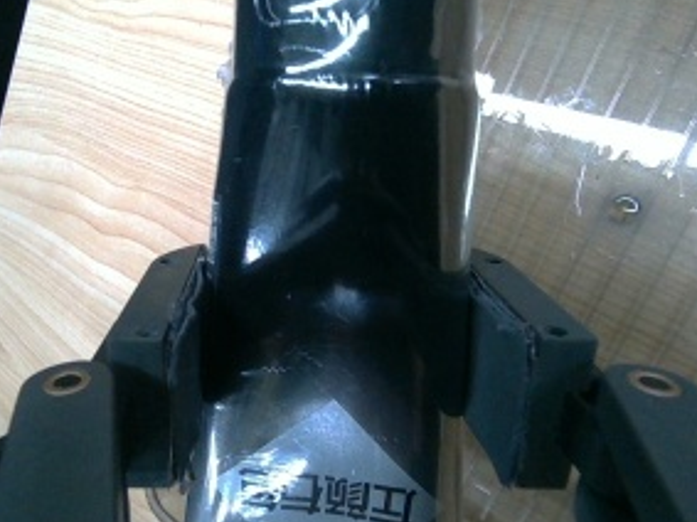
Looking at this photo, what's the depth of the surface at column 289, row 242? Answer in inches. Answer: 3.2 in
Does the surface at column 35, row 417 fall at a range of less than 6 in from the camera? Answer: yes
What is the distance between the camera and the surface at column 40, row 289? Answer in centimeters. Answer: 29.8 cm
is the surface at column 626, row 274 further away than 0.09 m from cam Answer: yes
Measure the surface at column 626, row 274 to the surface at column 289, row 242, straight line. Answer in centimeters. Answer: 12.5 cm
